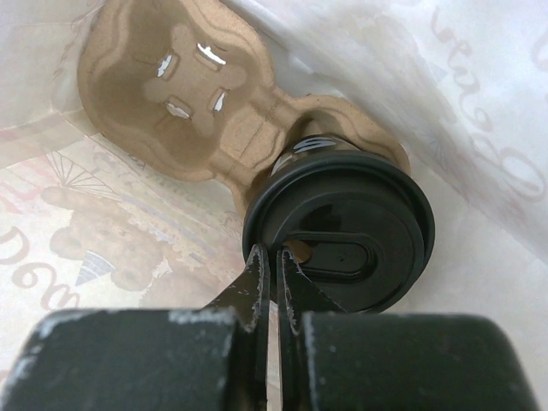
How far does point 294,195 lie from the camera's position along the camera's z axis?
0.447ft

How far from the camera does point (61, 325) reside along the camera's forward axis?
33mm

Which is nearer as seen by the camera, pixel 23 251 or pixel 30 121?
pixel 23 251

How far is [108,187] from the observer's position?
18.2 cm

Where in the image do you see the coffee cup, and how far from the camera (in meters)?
(360, 232), 0.136 meters

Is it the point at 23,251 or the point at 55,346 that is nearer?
the point at 55,346

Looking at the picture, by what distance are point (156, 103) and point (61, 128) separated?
0.055m

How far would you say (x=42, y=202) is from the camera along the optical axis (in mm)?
147

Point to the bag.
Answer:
[479,283]

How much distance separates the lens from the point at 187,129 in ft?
0.689

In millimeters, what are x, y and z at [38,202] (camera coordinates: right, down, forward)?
(-105, -3, 146)

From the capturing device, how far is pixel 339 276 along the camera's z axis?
146 mm

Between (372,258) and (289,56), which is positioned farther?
(289,56)

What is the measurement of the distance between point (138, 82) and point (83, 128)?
45 millimetres

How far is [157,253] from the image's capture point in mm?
168

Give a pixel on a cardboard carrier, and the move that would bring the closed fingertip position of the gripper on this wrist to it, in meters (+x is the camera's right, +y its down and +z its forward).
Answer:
(172, 95), offset (-0.062, -0.089, 0.055)

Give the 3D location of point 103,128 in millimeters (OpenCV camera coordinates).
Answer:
(-108, -50, 206)

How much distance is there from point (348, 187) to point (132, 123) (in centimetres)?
14.7

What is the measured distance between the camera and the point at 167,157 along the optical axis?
0.211m

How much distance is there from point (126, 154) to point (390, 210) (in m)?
0.168
